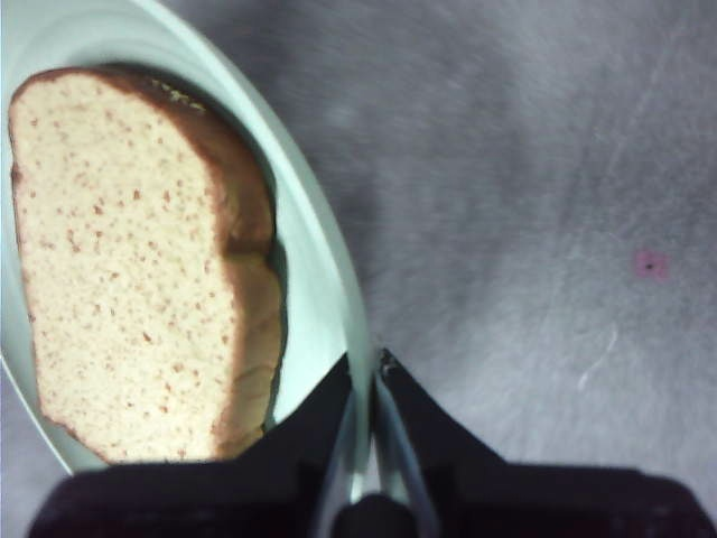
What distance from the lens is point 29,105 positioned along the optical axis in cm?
17.4

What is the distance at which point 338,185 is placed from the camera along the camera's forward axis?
214mm

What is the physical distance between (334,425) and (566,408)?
12.1 cm

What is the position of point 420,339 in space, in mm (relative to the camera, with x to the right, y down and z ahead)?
(21, 29, 201)

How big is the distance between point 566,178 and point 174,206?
13.5cm

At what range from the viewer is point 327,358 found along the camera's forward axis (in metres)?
0.159

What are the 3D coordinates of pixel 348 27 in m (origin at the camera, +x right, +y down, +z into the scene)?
(-0.008, -0.102, 0.215)

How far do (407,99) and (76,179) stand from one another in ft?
0.411

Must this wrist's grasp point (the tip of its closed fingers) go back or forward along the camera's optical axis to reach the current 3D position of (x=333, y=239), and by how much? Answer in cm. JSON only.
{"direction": "back", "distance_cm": 2.0}

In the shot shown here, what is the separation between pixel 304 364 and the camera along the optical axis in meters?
0.169

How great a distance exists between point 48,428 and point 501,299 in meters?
0.203

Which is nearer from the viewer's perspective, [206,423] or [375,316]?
[206,423]

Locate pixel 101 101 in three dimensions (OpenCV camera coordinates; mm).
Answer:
(-83, -52, 159)

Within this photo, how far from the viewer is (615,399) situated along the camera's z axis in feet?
0.581

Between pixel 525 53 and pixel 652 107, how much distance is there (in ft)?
0.159

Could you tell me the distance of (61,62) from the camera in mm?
175

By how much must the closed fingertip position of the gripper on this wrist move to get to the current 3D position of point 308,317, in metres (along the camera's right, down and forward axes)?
(-0.019, -0.010, 0.029)

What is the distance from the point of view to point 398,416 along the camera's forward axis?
95 mm

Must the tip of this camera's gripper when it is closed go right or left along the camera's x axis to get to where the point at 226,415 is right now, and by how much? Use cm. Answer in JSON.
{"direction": "left", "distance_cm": 4.6}

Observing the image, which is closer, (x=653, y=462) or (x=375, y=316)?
(x=653, y=462)

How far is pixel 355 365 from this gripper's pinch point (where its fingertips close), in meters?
0.016

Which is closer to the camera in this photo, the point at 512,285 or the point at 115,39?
the point at 115,39

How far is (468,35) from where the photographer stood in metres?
0.197

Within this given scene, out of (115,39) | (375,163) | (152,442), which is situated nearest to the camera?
(115,39)

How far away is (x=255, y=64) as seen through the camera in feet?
0.754

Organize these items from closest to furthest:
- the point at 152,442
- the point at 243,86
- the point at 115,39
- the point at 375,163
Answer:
the point at 243,86, the point at 115,39, the point at 152,442, the point at 375,163
